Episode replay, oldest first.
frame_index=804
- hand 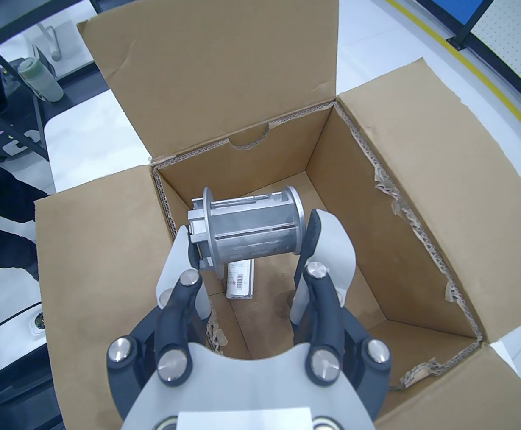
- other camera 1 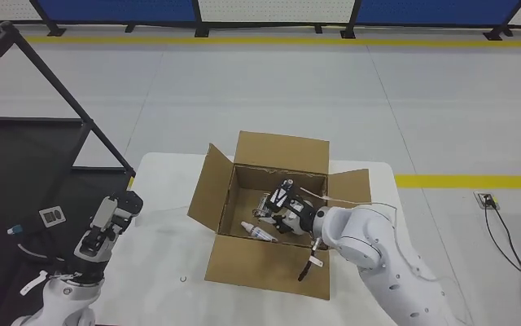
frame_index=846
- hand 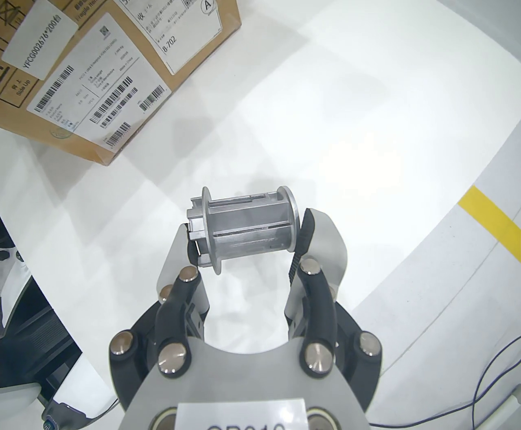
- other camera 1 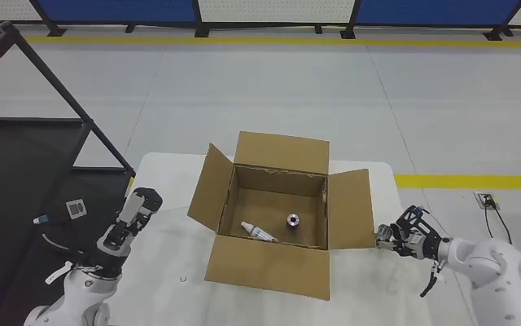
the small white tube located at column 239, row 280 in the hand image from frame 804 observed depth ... 11.4 in.
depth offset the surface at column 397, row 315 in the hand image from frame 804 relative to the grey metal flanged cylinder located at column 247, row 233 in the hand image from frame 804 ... 7.1 in.
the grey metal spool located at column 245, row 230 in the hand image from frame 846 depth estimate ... 4.1 in.
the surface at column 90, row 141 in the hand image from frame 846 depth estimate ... 8.1 in.
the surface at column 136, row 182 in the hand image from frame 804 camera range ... 8.1 in.
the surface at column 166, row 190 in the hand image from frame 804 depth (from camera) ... 8.9 in.
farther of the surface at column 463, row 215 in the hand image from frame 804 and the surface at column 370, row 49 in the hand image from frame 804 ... The surface at column 370, row 49 in the hand image from frame 804.
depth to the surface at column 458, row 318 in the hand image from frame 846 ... 25.8 in.
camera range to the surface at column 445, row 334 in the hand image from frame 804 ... 8.3 in.
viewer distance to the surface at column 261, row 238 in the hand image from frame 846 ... 4.1 in.
